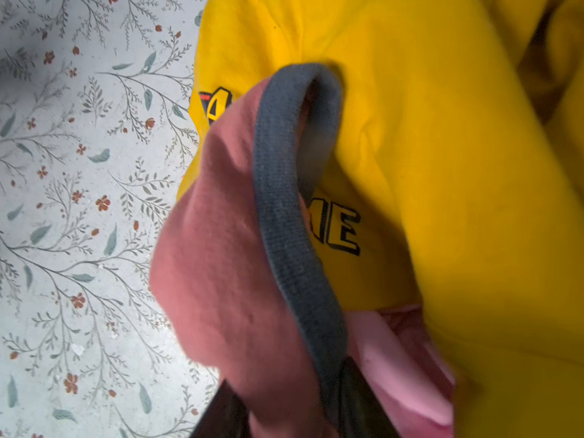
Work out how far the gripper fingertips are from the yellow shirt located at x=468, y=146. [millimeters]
The gap is 89 mm.
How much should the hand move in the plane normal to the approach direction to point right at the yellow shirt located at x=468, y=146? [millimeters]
Move 54 mm right and 68 mm up.
